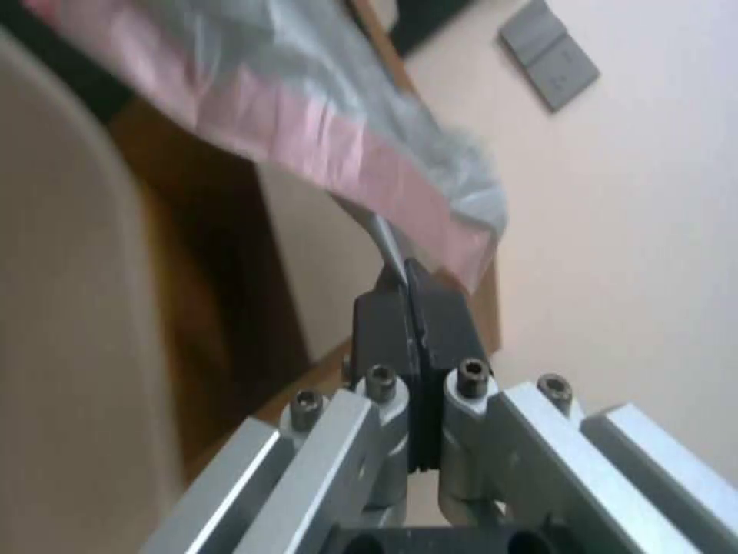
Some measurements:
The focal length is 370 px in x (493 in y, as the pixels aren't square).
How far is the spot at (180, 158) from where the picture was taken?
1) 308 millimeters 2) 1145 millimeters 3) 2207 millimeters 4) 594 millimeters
4) 594 millimeters
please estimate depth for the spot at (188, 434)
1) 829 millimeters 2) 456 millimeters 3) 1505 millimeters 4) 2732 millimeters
2) 456 millimeters
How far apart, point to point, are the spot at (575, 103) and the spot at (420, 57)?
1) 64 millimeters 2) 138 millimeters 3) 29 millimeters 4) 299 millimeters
4) 299 millimeters
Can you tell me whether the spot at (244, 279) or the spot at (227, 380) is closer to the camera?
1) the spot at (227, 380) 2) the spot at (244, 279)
1) the spot at (227, 380)
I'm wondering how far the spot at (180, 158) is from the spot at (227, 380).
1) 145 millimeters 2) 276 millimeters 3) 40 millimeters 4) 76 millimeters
2) 276 millimeters
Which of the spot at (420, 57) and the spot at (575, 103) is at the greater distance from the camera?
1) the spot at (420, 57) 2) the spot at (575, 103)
1) the spot at (420, 57)
